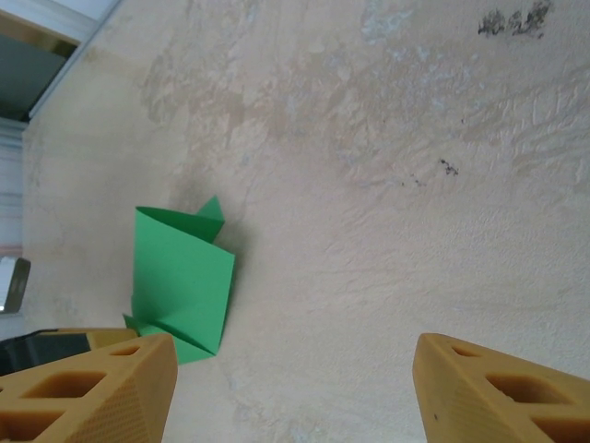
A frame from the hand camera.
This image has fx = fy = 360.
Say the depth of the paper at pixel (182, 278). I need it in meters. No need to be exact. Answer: About 0.29 m.
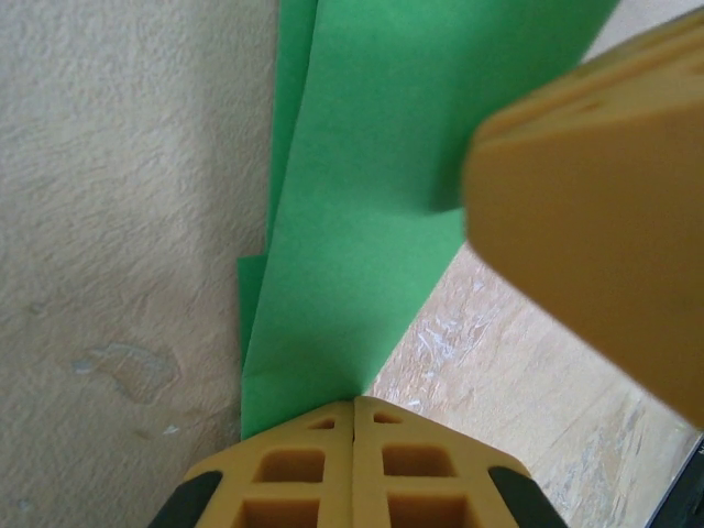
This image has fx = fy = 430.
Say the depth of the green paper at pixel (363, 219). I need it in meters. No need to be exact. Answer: About 0.07 m.
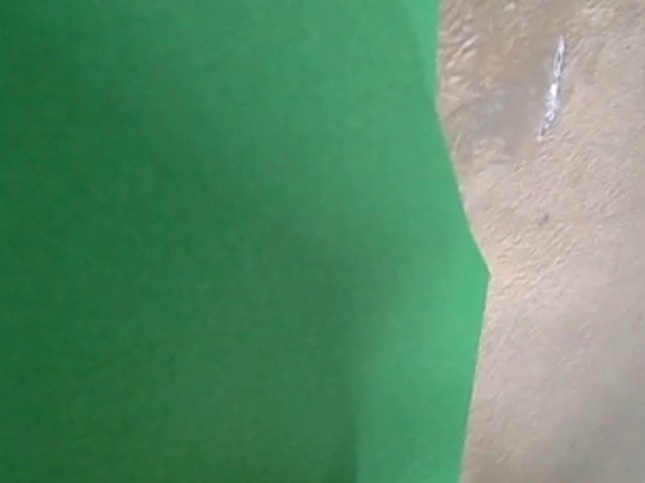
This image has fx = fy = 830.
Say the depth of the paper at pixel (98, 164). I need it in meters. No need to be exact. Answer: About 0.06 m.
